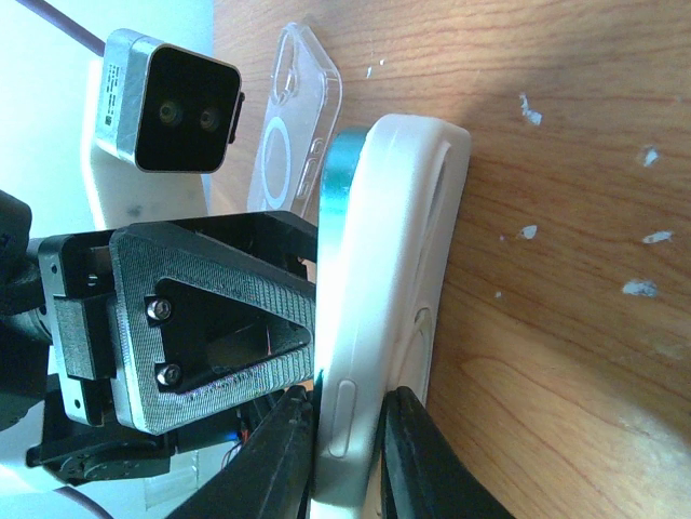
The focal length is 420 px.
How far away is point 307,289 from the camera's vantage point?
0.12 metres

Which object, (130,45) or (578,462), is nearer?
(578,462)

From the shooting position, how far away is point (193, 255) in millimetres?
123

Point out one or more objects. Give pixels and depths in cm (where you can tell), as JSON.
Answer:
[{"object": "white phone case", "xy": [400, 271], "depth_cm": 8.0}, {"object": "clear case", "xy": [290, 130]}]

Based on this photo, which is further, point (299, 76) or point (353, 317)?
point (299, 76)

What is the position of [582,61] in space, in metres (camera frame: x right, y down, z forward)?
(0.055, -0.046, 0.097)

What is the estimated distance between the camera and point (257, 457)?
6.1 cm

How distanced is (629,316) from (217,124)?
0.490 ft

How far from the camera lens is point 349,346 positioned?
0.08 m

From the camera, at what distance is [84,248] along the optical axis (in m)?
0.13

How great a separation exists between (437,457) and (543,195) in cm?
7.5

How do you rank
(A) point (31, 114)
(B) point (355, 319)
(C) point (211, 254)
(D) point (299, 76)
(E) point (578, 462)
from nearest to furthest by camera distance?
(B) point (355, 319)
(E) point (578, 462)
(C) point (211, 254)
(D) point (299, 76)
(A) point (31, 114)

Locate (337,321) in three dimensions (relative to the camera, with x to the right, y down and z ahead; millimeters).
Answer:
(-1, 13, 83)

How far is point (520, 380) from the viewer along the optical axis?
0.388 ft

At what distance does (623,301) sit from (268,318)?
0.13 metres

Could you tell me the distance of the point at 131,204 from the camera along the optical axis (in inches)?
6.55

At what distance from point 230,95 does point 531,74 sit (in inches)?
4.32

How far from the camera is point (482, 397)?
132mm
